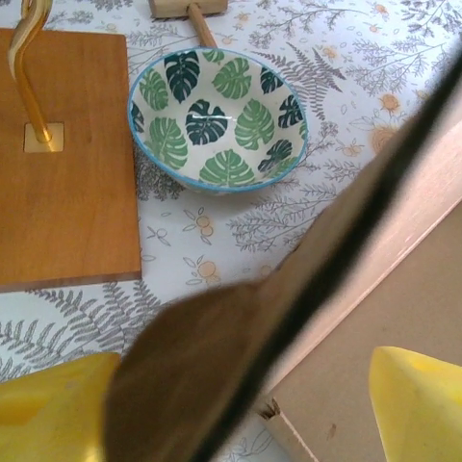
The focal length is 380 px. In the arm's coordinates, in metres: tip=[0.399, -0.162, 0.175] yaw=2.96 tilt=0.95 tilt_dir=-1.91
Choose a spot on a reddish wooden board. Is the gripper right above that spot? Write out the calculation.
Reddish wooden board: at (31, 163)
Where the gripper would land: (196, 402)
Gap right in the picture ≈ -0.119 m
Gap up in the picture ≈ 0.146 m
Picture right, in the arm's axes = (cos(yaw), sin(yaw)) = (cos(2.96), sin(2.96)) = (-0.984, 0.181)
Picture up, in the arm's axes = (-sin(yaw), cos(yaw)) = (-0.181, -0.984)
Move = gap right × picture right + gap up × picture up = -0.119 × (-0.984, 0.181) + 0.146 × (-0.181, -0.984) = (0.091, -0.165) m
Goal = tip + move = (0.399, -0.162) + (0.091, -0.165) = (0.490, -0.327) m
Length of the move = √(0.091² + (-0.165)²) = 0.188 m
Lined up (within 0.02 m)? 0.188 ≥ 0.02, so no
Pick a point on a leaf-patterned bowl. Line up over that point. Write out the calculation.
Leaf-patterned bowl: at (217, 116)
Where the gripper would land: (196, 402)
Gap right in the picture ≈ 0.006 m
Gap up in the picture ≈ 0.211 m
Picture right, in the arm's axes = (cos(yaw), sin(yaw)) = (cos(2.96), sin(2.96)) = (-0.984, 0.181)
Picture up, in the arm's axes = (-sin(yaw), cos(yaw)) = (-0.181, -0.984)
Move = gap right × picture right + gap up × picture up = 0.006 × (-0.984, 0.181) + 0.211 × (-0.181, -0.984) = (-0.044, -0.207) m
Goal = tip + move = (0.399, -0.162) + (-0.044, -0.207) = (0.355, -0.369) m
Length of the move = √((-0.044)² + (-0.207)²) = 0.212 m
Lined up to begin with (within 0.02 m)? 0.212 ≥ 0.02, so no
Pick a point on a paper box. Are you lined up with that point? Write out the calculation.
Paper box: at (429, 279)
Where the gripper would land: (196, 402)
Gap right in the picture ≈ 0.181 m
Gap up in the picture ≈ 0.088 m
Picture right, in the arm's axes = (cos(yaw), sin(yaw)) = (cos(2.96), sin(2.96)) = (-0.984, 0.181)
Picture up, in the arm's axes = (-sin(yaw), cos(yaw)) = (-0.181, -0.984)
Move = gap right × picture right + gap up × picture up = 0.181 × (-0.984, 0.181) + 0.088 × (-0.181, -0.984) = (-0.194, -0.054) m
Goal = tip + move = (0.399, -0.162) + (-0.194, -0.054) = (0.205, -0.216) m
Length of the move = √((-0.194)² + (-0.054)²) = 0.201 m
Lined up (within 0.02 m)? 0.201 ≥ 0.02, so no
